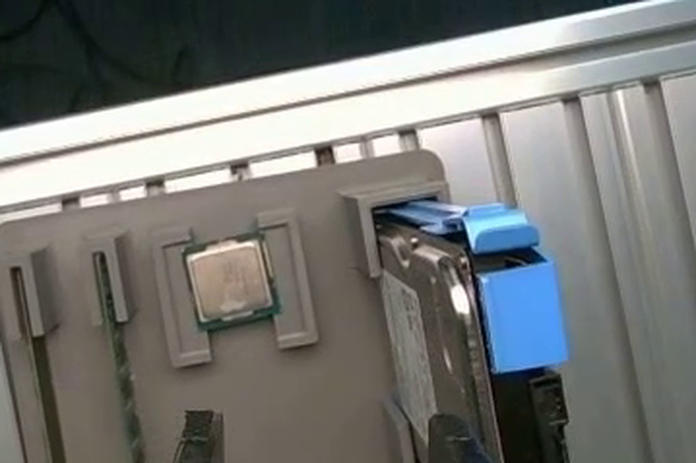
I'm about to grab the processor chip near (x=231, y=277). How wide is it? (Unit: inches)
approximately 1.4 in
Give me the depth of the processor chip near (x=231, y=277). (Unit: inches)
approximately 13.2 in
